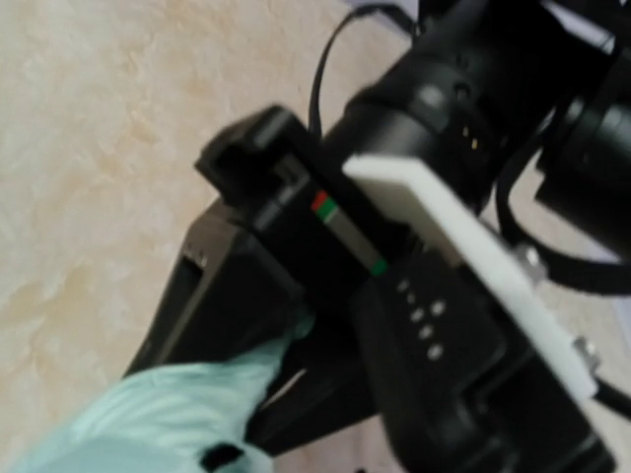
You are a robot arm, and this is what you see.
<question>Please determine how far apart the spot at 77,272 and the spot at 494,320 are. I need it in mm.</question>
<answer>204 millimetres</answer>
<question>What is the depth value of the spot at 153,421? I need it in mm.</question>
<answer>115 millimetres</answer>
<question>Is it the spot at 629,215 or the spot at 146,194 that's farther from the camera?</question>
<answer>the spot at 146,194</answer>
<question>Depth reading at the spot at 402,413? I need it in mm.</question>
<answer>61 millimetres</answer>
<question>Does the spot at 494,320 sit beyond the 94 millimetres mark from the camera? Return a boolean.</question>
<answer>false</answer>
